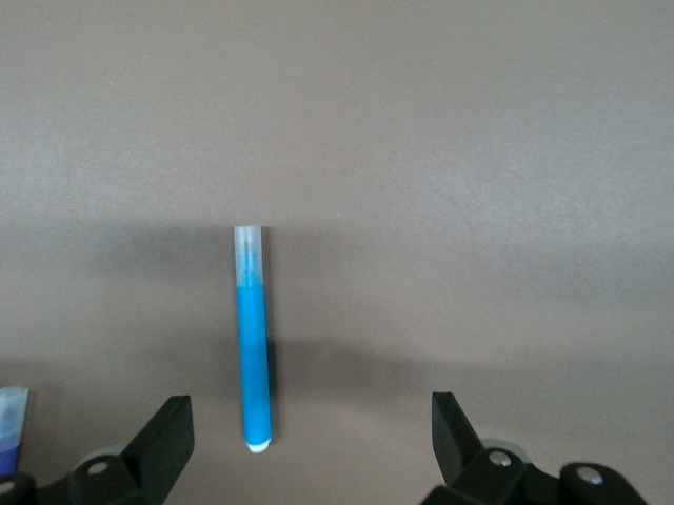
Ignore everything else; how wide is the blue marker? Tell me briefly. Answer: 16 millimeters
So how long's the blue marker? Answer in a sentence. Answer: I'd put the blue marker at 130 millimeters.
Range to the blue marker? Tell me briefly. Answer: Approximately 229 millimeters.
